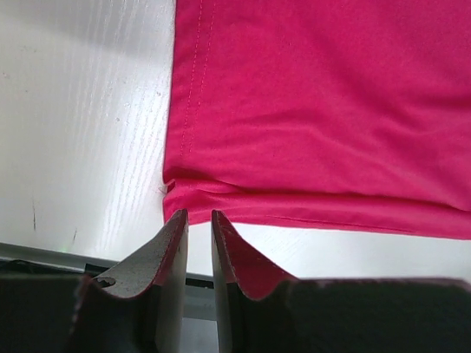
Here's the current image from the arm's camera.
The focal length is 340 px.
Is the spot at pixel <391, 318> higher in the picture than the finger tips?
No.

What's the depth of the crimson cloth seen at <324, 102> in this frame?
8.5 in.

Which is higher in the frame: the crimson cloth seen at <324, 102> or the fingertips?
The crimson cloth seen at <324, 102>.

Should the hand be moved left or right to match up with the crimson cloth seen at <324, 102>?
Right.

